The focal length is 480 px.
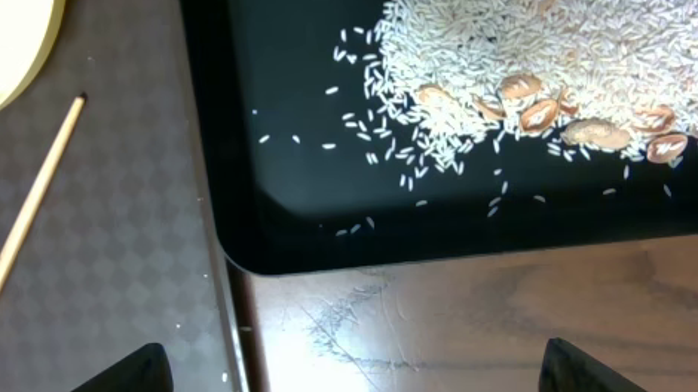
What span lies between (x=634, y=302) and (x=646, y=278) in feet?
0.045

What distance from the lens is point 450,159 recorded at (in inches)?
9.70

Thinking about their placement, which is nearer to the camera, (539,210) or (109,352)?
(539,210)

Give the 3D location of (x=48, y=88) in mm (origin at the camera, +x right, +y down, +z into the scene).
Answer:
(-167, -60, 266)

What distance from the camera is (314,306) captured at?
26.6 centimetres

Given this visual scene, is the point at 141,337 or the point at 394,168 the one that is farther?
the point at 141,337

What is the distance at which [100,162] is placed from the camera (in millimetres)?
267

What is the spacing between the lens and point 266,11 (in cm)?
24.9

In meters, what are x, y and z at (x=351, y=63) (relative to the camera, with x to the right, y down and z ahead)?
(0.001, -0.067, 0.247)

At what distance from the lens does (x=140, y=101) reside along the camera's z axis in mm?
261

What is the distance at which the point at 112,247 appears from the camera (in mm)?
272

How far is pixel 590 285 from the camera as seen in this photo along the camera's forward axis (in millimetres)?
249

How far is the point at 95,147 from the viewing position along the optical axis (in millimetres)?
267

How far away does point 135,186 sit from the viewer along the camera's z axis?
26.6cm

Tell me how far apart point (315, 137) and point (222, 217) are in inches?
2.50

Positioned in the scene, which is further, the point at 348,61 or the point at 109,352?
the point at 109,352

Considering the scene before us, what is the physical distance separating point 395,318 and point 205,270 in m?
0.109

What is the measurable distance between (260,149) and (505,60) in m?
0.132

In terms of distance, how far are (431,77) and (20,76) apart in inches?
8.54

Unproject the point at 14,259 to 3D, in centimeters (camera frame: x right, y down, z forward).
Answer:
(-19.7, 3.7, 27.9)

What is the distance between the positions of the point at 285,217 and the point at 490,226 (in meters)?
0.107
